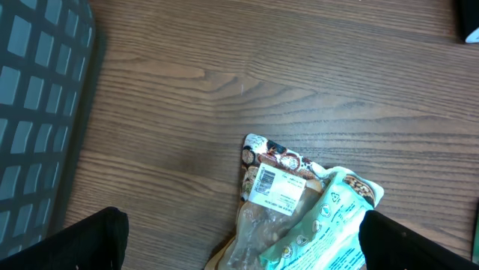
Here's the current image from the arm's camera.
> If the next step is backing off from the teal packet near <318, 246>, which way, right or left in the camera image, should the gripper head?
left
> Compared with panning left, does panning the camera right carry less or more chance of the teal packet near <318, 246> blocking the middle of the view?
more
